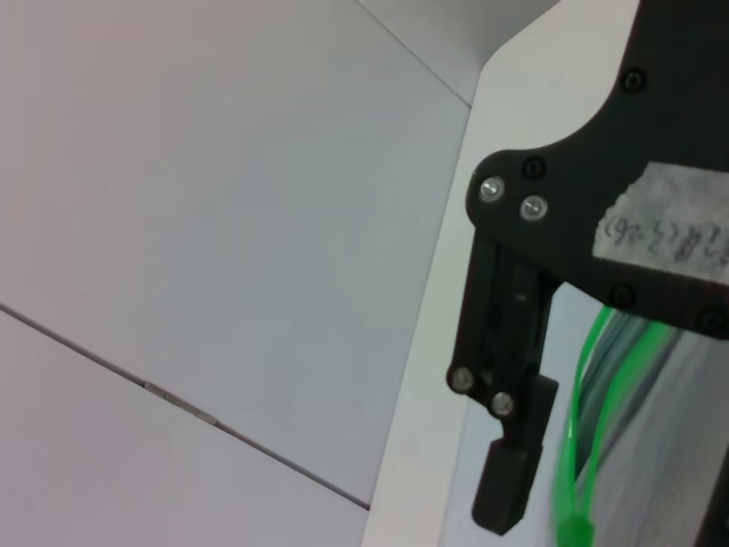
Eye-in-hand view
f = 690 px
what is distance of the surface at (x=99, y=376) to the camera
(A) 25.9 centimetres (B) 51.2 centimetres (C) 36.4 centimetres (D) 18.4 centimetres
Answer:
C
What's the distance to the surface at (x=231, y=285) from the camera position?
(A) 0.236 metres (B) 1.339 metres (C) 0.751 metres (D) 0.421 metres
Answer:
D
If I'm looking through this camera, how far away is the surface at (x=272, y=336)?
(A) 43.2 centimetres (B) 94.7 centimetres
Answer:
A
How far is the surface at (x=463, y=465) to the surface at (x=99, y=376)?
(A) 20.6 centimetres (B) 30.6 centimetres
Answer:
A
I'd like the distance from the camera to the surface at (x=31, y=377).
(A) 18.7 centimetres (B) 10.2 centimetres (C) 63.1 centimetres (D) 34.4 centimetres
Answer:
D
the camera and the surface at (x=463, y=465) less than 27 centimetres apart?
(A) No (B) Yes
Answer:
A
